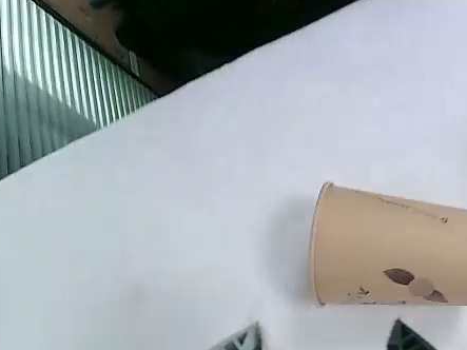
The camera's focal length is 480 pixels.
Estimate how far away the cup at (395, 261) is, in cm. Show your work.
Real span ≈ 5.4 cm
Opposite edges: (393, 303), (399, 197)
Span in the image = √((399 − 393)² + (303 − 197)²) = 106 px
Depth = focal length × real span ÷ span in the image = 480 × 5.4 ÷ 106 = 24.5 cm
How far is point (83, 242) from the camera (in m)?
0.35
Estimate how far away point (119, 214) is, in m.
0.34
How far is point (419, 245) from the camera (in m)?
0.23
